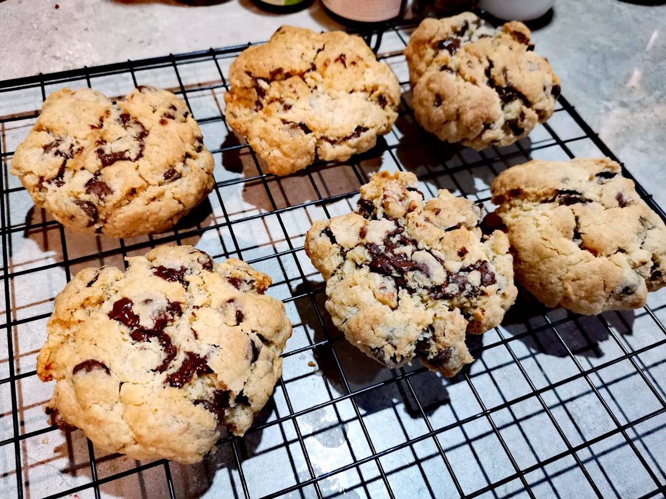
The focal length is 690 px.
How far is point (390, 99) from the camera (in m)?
0.329
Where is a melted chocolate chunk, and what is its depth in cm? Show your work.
Pixel: (188, 370)
Edge pixels: (168, 384), (205, 358)
Apparent span = √((205 - 168)² + (384 - 358)²) = 45 px
Actual span ≈ 1.6 cm
Distance from the camera = focal length · actual span / apparent span = 690 · 1.6 / 45 = 24.5 cm
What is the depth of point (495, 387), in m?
0.304
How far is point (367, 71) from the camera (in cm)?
32.7
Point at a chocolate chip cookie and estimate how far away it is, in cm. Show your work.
Pixel: (163, 352)
Edge pixels: (41, 380), (289, 322)
Apparent span = √((289 - 41)² + (380 - 322)²) = 255 px
Actual span ≈ 9.2 cm
Distance from the camera = focal length · actual span / apparent span = 690 · 9.2 / 255 = 24.9 cm
